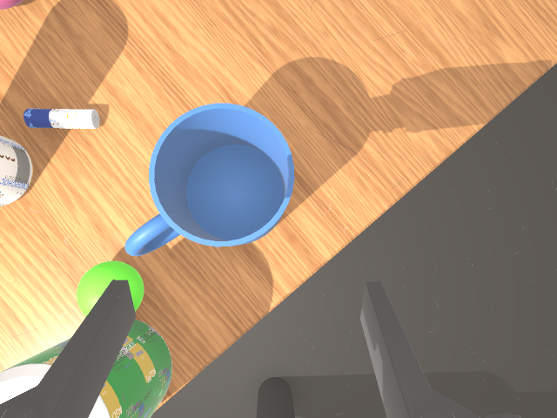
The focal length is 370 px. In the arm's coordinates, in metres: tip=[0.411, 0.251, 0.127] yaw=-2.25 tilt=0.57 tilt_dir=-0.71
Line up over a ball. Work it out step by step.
Ball: at (102, 279)
Where the gripper would land: (259, 267)
Offset right in the image ≈ -0.101 m
Offset up in the image ≈ -0.005 m
Image right, in the arm's axes = (cos(yaw), sin(yaw)) = (cos(-2.25), sin(-2.25)) = (-0.628, -0.778)
Image up, in the arm's axes = (-sin(yaw), cos(yaw)) = (0.778, -0.628)
Move = offset right × image right + offset up × image up = -0.101 × (-0.628, -0.778) + (-0.005) × (0.778, -0.628) = (0.060, 0.082) m
Goal = tip + move = (0.411, 0.251) + (0.060, 0.082) = (0.471, 0.333) m
Length of the move = √(0.060² + 0.082²) = 0.102 m
Lined up already (within 0.02 m)? 0.102 ≥ 0.02, so no
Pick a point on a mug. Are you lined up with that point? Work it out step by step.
Mug: at (217, 179)
Where the gripper would land: (259, 267)
Offset right in the image ≈ -0.033 m
Offset up in the image ≈ 0.067 m
Image right, in the arm's axes = (cos(yaw), sin(yaw)) = (cos(-2.25), sin(-2.25)) = (-0.628, -0.778)
Image up, in the arm's axes = (-sin(yaw), cos(yaw)) = (0.778, -0.628)
Move = offset right × image right + offset up × image up = -0.033 × (-0.628, -0.778) + 0.067 × (0.778, -0.628) = (0.073, -0.016) m
Goal = tip + move = (0.411, 0.251) + (0.073, -0.016) = (0.484, 0.235) m
Length of the move = √(0.073² + (-0.016)²) = 0.075 m
Lined up (within 0.02 m)? 0.075 ≥ 0.02, so no
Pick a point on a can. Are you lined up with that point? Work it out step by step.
Can: at (124, 382)
Where the gripper would land: (259, 267)
Offset right in the image ≈ -0.069 m
Offset up in the image ≈ -0.055 m
Image right, in the arm's axes = (cos(yaw), sin(yaw)) = (cos(-2.25), sin(-2.25)) = (-0.628, -0.778)
Image up, in the arm's axes = (-sin(yaw), cos(yaw)) = (0.778, -0.628)
Move = offset right × image right + offset up × image up = -0.069 × (-0.628, -0.778) + (-0.055) × (0.778, -0.628) = (0.001, 0.088) m
Goal = tip + move = (0.411, 0.251) + (0.001, 0.088) = (0.412, 0.339) m
Length of the move = √(0.001² + 0.088²) = 0.088 m
Lined up (within 0.02 m)? 0.088 ≥ 0.02, so no
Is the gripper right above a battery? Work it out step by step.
Battery: at (62, 118)
Where the gripper would land: (259, 267)
Offset right in the image ≈ -0.147 m
Offset up in the image ≈ 0.110 m
Image right, in the arm's axes = (cos(yaw), sin(yaw)) = (cos(-2.25), sin(-2.25)) = (-0.628, -0.778)
Image up, in the arm's axes = (-sin(yaw), cos(yaw)) = (0.778, -0.628)
Move = offset right × image right + offset up × image up = -0.147 × (-0.628, -0.778) + 0.110 × (0.778, -0.628) = (0.178, 0.045) m
Goal = tip + move = (0.411, 0.251) + (0.178, 0.045) = (0.589, 0.296) m
Length of the move = √(0.178² + 0.045²) = 0.184 m
Lined up (within 0.02 m)? 0.184 ≥ 0.02, so no
